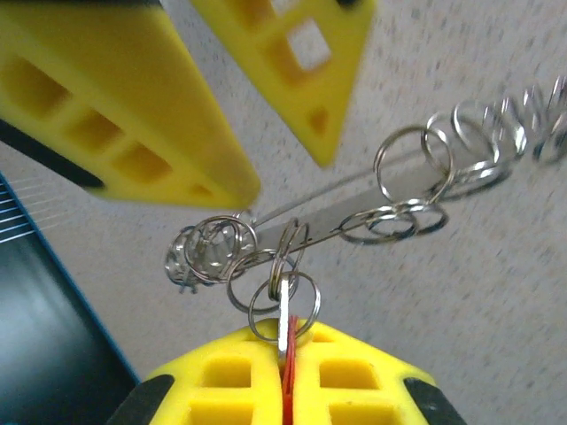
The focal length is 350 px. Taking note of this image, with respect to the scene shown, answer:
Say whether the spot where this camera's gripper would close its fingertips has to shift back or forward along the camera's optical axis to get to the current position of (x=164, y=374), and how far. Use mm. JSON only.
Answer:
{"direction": "back", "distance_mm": 29}

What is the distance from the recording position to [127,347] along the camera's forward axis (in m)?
0.542

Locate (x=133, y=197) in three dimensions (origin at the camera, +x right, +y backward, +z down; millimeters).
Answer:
(-35, -81, -4)

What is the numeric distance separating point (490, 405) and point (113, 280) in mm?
471

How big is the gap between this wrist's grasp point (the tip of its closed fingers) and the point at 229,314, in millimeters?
307

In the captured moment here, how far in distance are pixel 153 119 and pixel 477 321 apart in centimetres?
25.6

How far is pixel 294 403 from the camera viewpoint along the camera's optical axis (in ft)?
0.186

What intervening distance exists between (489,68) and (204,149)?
191mm

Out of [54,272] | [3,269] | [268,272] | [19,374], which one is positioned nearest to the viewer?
[268,272]

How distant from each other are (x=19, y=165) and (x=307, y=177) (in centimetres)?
52.3

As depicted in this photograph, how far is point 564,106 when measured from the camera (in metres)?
0.184

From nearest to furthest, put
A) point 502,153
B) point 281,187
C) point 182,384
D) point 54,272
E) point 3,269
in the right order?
point 182,384
point 502,153
point 281,187
point 3,269
point 54,272

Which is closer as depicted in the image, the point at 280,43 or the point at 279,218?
the point at 280,43

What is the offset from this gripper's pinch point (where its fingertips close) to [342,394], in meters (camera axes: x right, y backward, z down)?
(0.009, 0.034, -0.003)

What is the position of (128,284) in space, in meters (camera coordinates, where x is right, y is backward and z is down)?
(-0.218, -0.481, 0.102)

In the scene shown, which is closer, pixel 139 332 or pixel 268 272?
pixel 268 272

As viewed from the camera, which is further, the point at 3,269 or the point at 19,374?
the point at 3,269

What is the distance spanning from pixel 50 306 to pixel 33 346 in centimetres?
6.6

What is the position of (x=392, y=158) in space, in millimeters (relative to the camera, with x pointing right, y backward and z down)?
(75, -237, -37)

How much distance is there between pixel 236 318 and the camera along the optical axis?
378 mm

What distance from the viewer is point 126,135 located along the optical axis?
7.1 cm

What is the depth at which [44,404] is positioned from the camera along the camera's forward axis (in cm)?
49.9

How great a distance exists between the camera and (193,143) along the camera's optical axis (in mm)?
79

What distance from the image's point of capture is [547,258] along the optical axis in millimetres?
208

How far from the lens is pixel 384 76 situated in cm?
22.7

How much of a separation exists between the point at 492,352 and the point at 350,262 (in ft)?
0.386

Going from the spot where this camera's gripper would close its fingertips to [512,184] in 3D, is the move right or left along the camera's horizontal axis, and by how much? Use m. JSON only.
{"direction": "right", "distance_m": 0.137}
